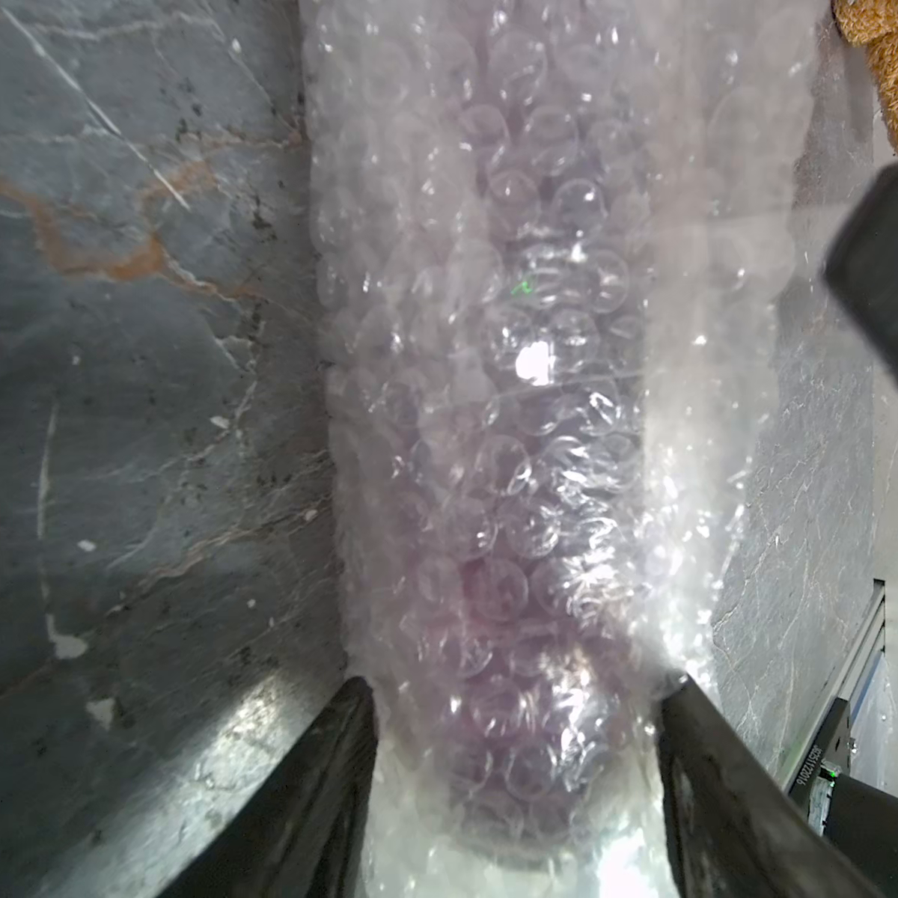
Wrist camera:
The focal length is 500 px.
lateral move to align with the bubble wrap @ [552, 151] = right by 0.6 cm
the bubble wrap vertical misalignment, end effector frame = up by 8.9 cm
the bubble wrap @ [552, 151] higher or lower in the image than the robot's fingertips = higher
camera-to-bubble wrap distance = 7.2 cm
